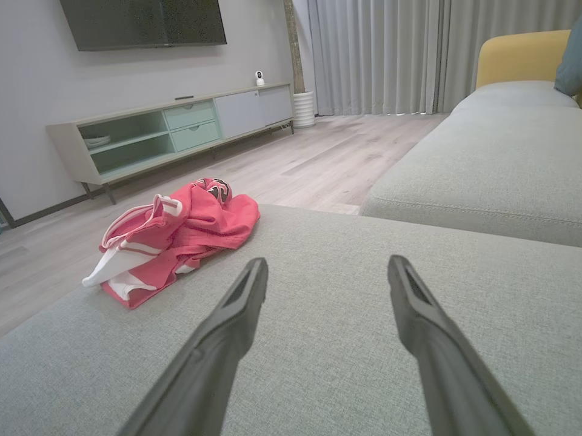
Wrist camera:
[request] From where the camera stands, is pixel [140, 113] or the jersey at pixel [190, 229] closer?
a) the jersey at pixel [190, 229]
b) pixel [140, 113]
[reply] a)
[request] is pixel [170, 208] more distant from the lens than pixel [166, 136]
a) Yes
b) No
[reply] b)
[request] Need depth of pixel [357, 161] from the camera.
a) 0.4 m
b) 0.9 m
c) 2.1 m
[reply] c)
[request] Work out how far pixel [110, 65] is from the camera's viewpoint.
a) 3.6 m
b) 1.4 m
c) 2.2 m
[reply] c)
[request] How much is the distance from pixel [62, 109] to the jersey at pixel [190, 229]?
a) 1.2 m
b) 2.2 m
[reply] b)
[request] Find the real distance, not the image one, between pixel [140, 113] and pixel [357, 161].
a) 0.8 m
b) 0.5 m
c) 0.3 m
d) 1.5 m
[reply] d)
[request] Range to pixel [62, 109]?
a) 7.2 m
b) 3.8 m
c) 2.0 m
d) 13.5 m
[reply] c)
